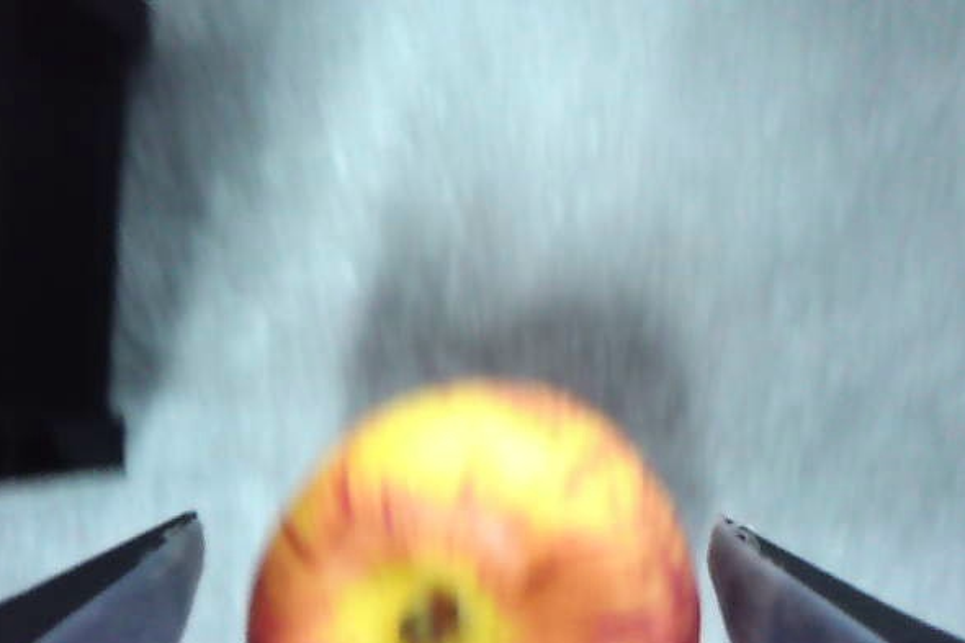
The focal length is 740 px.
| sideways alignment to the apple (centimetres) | right: 0.1 |
